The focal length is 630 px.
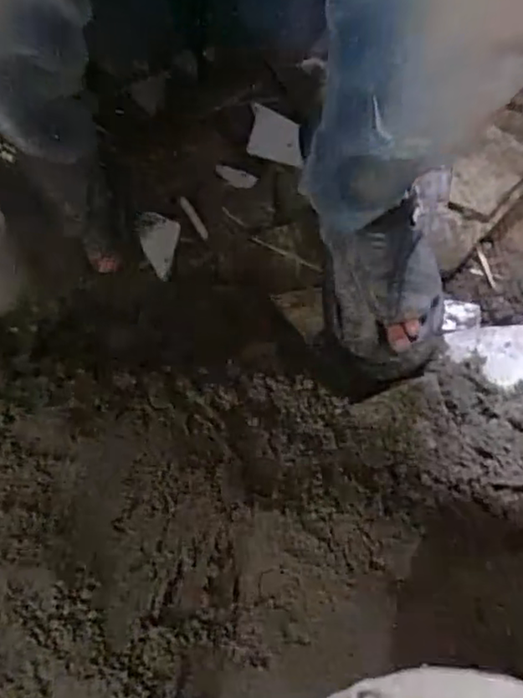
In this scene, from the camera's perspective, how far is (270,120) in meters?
0.647

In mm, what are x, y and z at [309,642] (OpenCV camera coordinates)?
(32, 195, 418)

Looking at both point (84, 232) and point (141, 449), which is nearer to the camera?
point (141, 449)

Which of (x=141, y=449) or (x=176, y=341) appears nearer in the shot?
(x=141, y=449)

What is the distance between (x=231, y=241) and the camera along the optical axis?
2.045 ft

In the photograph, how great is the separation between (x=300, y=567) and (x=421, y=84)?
1.040 ft

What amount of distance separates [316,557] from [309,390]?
0.129m

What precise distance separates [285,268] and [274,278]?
0.015 meters

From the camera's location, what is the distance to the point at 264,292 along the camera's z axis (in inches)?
23.89

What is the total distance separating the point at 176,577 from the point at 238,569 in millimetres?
43

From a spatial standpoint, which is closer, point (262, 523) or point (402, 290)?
point (262, 523)

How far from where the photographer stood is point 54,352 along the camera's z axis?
1.639 ft

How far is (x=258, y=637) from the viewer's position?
16.54 inches

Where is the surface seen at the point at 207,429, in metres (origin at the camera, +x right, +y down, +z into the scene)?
(-0.041, 0.061, 0.477)

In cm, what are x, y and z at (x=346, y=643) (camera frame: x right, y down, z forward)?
(5.6, 19.5, 41.8)

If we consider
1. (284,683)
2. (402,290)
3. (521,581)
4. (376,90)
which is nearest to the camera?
(376,90)

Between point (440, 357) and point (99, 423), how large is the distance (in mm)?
307

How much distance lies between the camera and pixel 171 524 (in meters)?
0.449

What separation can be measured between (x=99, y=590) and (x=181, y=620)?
0.059 meters

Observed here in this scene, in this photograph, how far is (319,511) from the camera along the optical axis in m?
0.460

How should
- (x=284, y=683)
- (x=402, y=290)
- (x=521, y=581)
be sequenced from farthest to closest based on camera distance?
(x=402, y=290), (x=521, y=581), (x=284, y=683)

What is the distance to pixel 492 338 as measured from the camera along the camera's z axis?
55.7cm

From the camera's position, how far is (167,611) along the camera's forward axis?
1.400 ft
